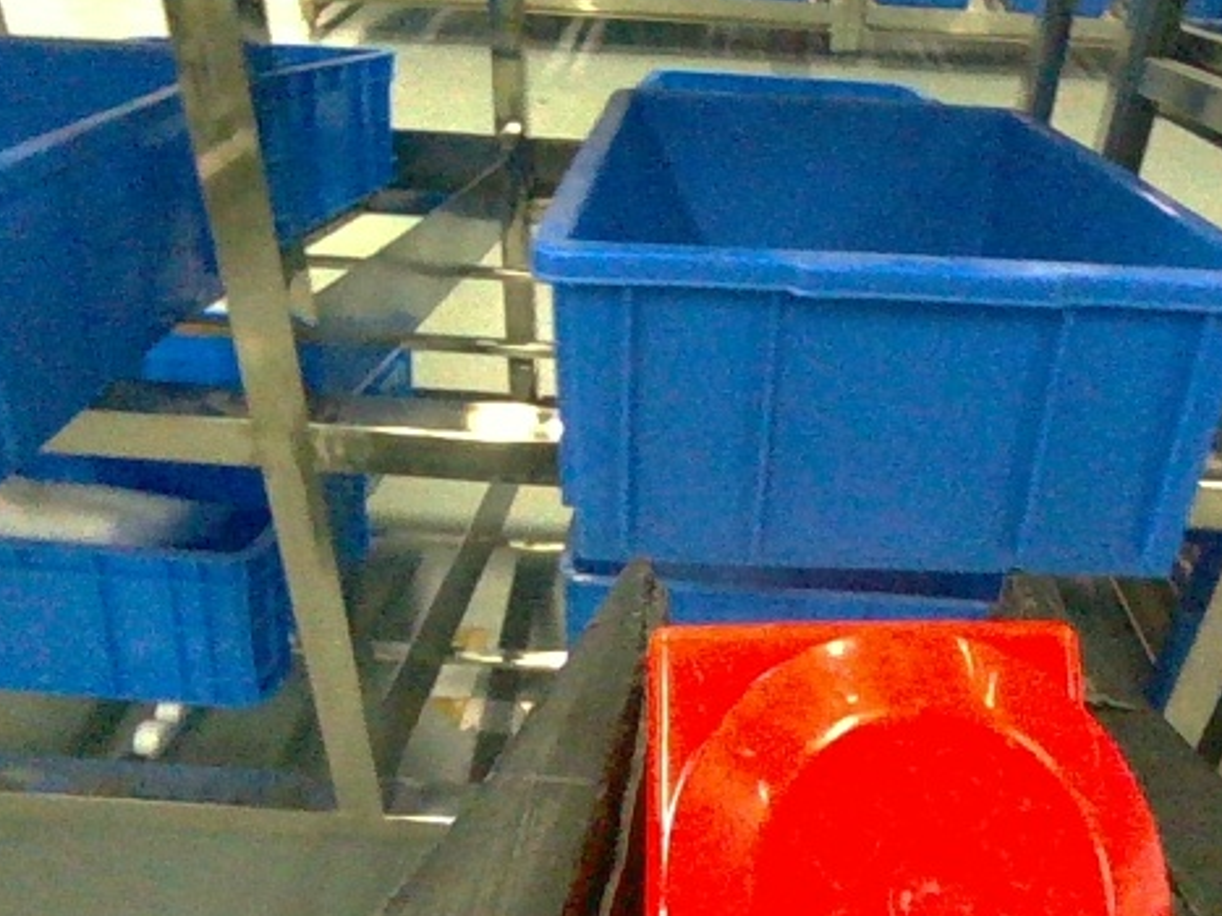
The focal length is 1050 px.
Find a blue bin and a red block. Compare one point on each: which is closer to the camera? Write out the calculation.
Blue bin: pixel (843, 312), depth ≈ 46.8 cm
Red block: pixel (883, 794), depth ≈ 6.2 cm
Depths: 6.2 < 46.8
Closer to the camera: red block
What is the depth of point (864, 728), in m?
0.064
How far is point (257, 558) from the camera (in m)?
0.929
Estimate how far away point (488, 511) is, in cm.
134.1
